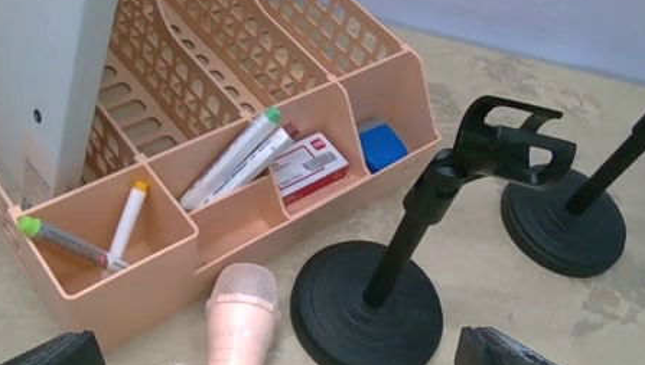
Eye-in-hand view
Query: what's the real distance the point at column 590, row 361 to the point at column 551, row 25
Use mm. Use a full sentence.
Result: The actual distance between the point at column 590, row 361 and the point at column 551, row 25 is close to 395 millimetres.
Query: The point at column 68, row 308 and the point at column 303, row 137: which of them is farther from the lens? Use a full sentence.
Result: Of the point at column 68, row 308 and the point at column 303, row 137, the one farther from the camera is the point at column 303, row 137.
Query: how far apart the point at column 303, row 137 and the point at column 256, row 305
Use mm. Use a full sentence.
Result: A string stretched from the point at column 303, row 137 to the point at column 256, row 305 would measure 155 millimetres.
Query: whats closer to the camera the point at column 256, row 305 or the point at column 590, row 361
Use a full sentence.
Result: Of the point at column 590, row 361 and the point at column 256, row 305, the one nearer the lens is the point at column 256, row 305.
